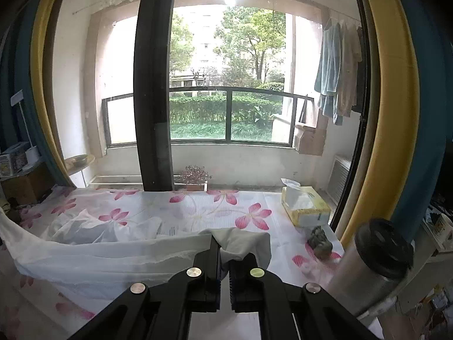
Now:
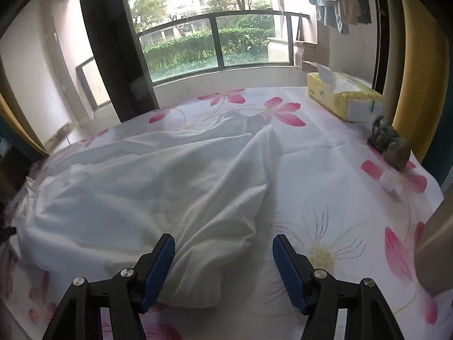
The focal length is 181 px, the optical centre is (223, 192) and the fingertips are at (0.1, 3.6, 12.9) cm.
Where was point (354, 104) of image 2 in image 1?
[304, 217]
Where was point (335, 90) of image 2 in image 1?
[293, 207]
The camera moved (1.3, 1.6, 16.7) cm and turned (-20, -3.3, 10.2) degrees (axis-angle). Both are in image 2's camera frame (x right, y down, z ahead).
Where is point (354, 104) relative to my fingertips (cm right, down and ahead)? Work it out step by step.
Match in image 1: (304, 217)
Lens distortion: too large to triangulate
Depth ≈ 17.6 cm
Right of the camera ≈ 17.9 cm
Down from the camera ≈ -12.0 cm
Offset = (right, down, depth) - fingertips = (17.9, -12.0, 17.6) - (0.1, 3.6, 12.9) = (17.8, -15.6, 4.7) cm
Between the fingers? no
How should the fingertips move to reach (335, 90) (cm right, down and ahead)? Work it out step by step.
Match in image 1: (293, 207)
Lens distortion: too large to triangulate
Depth ≈ 18.3 cm
Right of the camera ≈ 15.3 cm
Down from the camera ≈ -13.9 cm
Offset = (right, down, depth) - fingertips = (15.3, -13.9, 18.3) - (0.1, 3.6, 12.9) = (15.2, -17.5, 5.4) cm
Between the fingers? no
